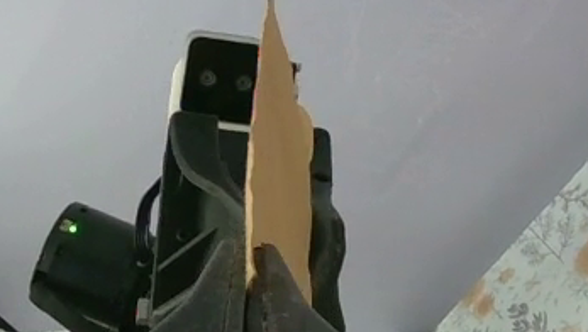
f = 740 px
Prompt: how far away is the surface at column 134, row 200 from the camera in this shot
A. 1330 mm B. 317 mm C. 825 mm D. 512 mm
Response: C. 825 mm

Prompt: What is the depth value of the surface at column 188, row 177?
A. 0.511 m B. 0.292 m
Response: B. 0.292 m

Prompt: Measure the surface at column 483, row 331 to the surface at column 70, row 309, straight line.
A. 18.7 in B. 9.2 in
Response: A. 18.7 in

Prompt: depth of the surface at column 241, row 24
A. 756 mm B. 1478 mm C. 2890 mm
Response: A. 756 mm

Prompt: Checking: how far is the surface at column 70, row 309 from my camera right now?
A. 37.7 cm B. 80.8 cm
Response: A. 37.7 cm

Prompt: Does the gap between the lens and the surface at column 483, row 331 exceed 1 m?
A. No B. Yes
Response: A. No

